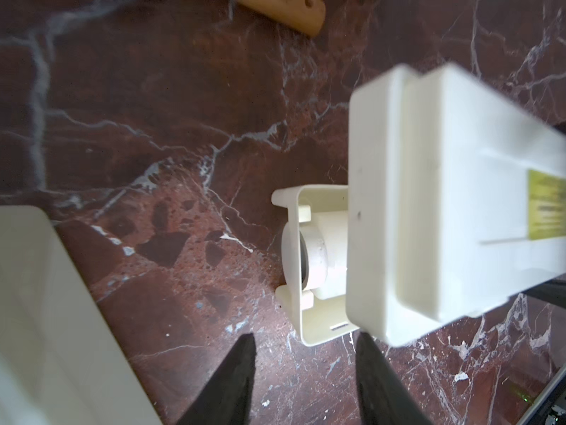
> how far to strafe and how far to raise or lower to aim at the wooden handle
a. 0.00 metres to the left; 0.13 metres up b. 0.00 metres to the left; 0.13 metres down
a
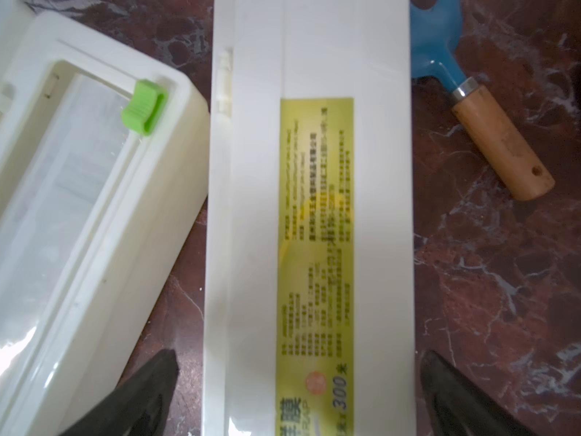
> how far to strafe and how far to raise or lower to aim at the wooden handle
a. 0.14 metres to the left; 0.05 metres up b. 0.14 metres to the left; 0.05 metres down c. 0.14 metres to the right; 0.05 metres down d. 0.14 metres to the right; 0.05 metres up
d
